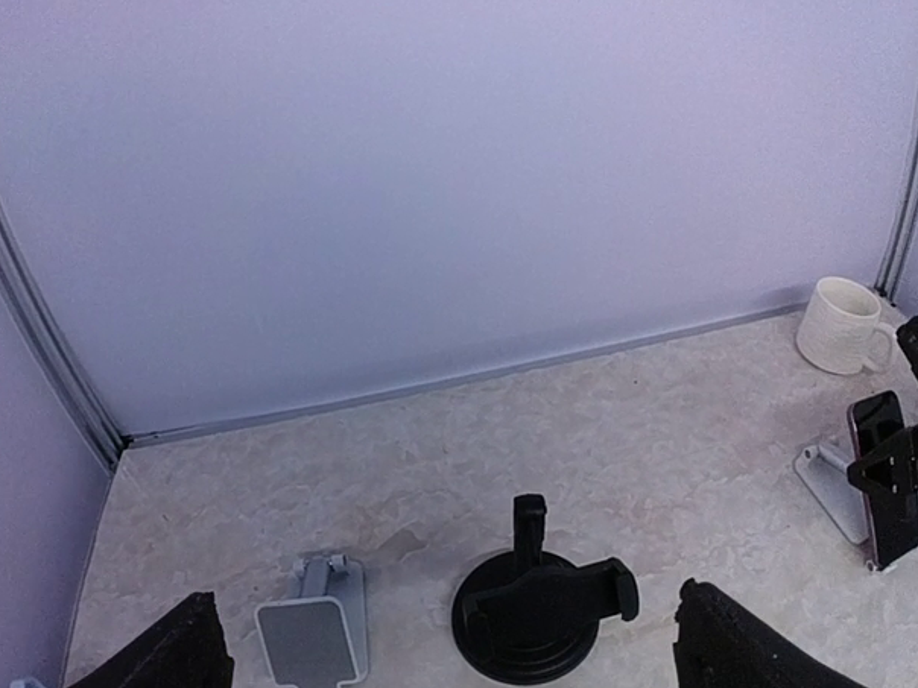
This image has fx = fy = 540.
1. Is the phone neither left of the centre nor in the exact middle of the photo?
Yes.
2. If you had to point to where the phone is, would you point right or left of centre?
Right.
